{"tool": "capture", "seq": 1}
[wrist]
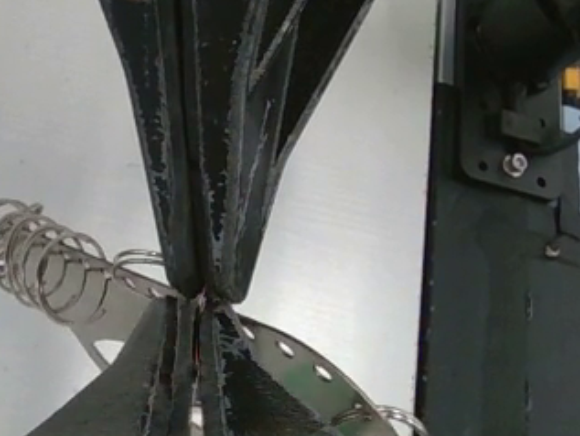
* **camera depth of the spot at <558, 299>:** 47 cm
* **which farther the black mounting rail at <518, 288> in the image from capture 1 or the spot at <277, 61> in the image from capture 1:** The black mounting rail at <518, 288> in the image from capture 1
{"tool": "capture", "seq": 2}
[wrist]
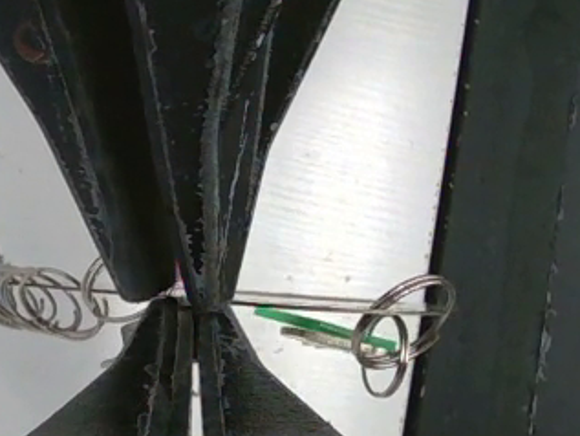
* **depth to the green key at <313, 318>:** 39 cm
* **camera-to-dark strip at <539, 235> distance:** 43 cm
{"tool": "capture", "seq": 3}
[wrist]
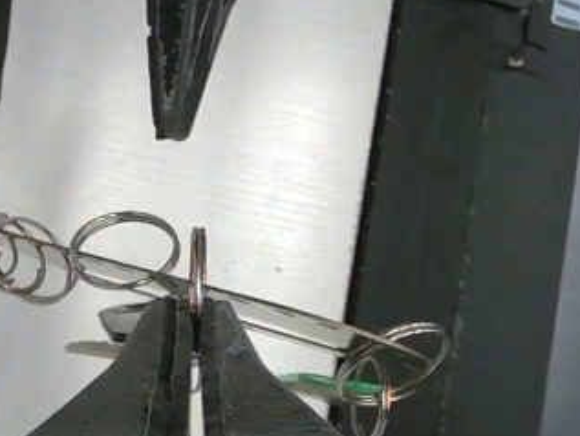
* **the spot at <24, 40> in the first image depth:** 40 cm
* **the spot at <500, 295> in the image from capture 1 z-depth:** 46 cm
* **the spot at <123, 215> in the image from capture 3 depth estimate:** 40 cm
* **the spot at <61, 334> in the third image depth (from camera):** 39 cm
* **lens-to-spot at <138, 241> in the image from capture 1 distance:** 39 cm
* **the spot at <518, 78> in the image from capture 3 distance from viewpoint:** 49 cm
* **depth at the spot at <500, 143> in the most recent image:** 48 cm
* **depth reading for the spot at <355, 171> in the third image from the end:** 45 cm
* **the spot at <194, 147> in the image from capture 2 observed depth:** 11 cm
